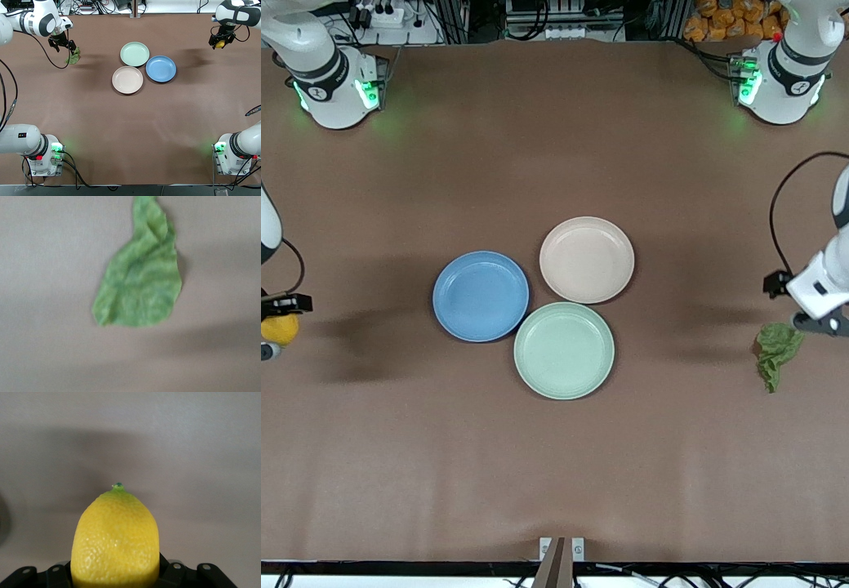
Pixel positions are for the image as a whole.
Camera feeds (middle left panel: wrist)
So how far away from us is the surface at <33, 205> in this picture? 11in
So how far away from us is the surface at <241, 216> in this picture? 10in
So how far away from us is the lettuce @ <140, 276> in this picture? 11in
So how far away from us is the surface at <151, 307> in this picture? 11in
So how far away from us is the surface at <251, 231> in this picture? 10in
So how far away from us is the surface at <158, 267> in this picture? 10in
